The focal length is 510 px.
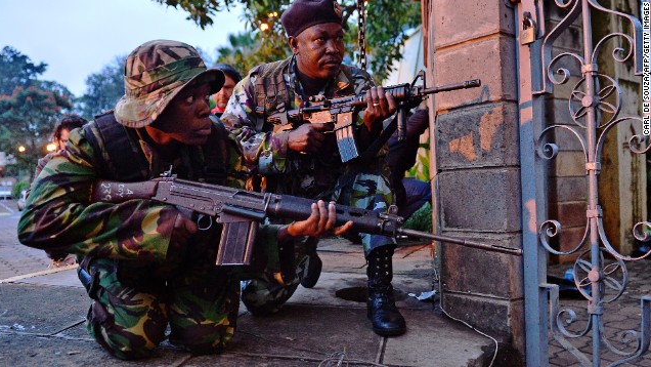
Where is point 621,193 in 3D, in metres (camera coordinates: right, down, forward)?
(2.91, 0.10, 4.99)

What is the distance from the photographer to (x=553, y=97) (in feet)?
15.5

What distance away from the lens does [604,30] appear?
4.95 metres

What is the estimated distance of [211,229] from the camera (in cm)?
226

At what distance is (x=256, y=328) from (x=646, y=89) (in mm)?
1962

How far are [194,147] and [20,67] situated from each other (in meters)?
45.9

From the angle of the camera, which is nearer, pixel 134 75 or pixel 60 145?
pixel 134 75

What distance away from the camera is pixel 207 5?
6368 millimetres

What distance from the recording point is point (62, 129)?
15.7 feet

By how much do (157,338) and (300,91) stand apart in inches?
65.7

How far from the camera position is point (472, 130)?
2.41 metres

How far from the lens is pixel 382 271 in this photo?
252 centimetres

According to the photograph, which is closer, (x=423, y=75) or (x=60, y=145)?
(x=423, y=75)

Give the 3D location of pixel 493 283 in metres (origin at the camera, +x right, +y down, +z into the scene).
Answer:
(0.78, 0.46, 2.36)

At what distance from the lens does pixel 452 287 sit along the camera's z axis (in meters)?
2.54

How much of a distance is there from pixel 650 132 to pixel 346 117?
144 centimetres

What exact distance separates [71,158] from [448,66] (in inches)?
69.4

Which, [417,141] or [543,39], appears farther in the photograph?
[417,141]

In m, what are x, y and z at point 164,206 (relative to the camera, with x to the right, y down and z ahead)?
(-0.65, 0.09, 2.06)

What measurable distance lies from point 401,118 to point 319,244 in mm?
3588

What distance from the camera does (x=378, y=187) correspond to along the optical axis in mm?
2733
